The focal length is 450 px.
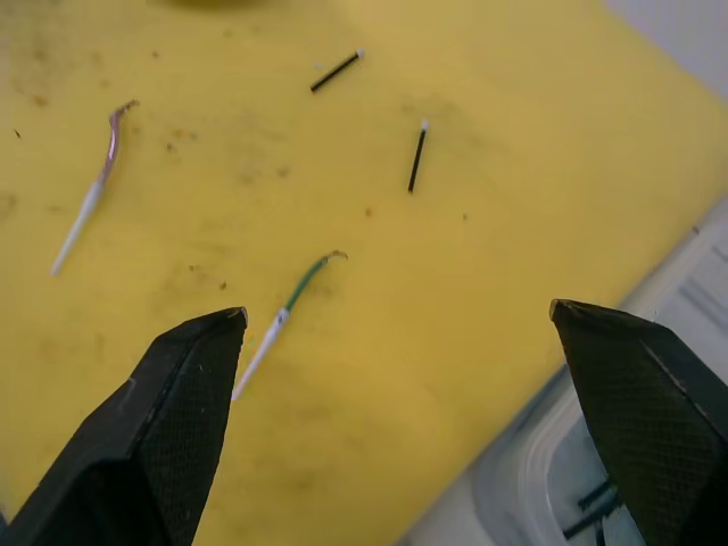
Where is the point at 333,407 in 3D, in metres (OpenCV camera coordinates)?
(-0.011, 0.053, 0.174)

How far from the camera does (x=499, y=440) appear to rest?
185 mm

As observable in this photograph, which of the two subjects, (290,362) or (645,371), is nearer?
(645,371)

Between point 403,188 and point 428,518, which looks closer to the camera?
point 428,518

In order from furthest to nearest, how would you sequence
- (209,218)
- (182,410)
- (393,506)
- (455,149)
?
(455,149) > (209,218) > (393,506) > (182,410)

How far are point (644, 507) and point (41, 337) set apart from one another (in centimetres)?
19.0

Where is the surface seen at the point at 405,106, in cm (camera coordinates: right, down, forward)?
(2.4, -9.6, 25.3)

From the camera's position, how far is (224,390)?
89 mm

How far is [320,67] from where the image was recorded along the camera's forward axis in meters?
0.251

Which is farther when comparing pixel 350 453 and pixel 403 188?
pixel 403 188

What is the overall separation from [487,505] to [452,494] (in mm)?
15

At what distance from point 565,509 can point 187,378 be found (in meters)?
0.159

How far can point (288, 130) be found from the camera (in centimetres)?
22.7

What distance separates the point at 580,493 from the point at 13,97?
0.985 ft

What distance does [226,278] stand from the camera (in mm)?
187

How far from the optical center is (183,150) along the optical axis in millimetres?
210

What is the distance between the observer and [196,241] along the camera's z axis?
7.54 inches

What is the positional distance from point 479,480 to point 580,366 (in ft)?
0.347

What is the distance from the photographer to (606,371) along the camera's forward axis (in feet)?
0.267

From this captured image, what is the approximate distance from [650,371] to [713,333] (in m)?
0.222

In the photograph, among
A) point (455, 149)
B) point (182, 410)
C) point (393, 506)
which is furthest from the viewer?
point (455, 149)

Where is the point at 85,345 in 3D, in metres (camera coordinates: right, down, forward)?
(-0.104, 0.027, 0.165)

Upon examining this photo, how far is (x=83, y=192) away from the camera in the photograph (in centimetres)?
19.0
